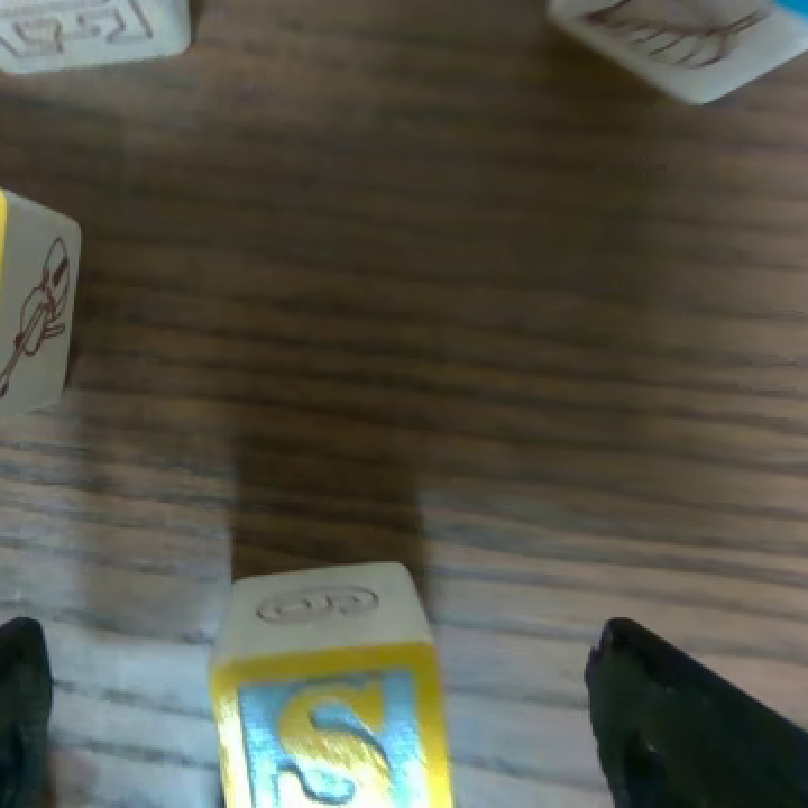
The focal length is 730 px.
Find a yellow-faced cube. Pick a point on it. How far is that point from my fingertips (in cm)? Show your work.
Where the fingertips would meet: at (305, 662), depth ≈ 9.5 cm
Yellow-faced cube: at (324, 660), depth ≈ 9.2 cm
Ahead = object depth − fingertip depth = 9.2 − 9.5 = -0.3 cm
Right of the fingertips ≈ 0.2 cm
Down from the fingertips ≈ -0.1 cm
Total distance = √(ahead² + right² + down²) = √((-0.3)² + 0.2² + (-0.1)²) = 0.4 cm
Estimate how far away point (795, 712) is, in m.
0.126
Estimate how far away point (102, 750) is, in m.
0.126
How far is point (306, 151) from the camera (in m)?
0.115
